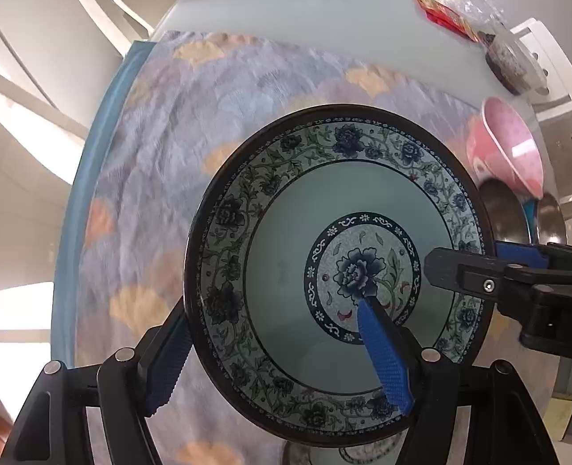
The point at 157,293 sits twenty-one centimetres from the camera.
The point at 127,154 sits twenty-two centimetres from the camera.
The point at 441,303 sits fifteen centimetres from the camera.
The point at 195,129 sits twenty-four centimetres from the camera.
The point at 180,420 sits nineteen centimetres from the camera.
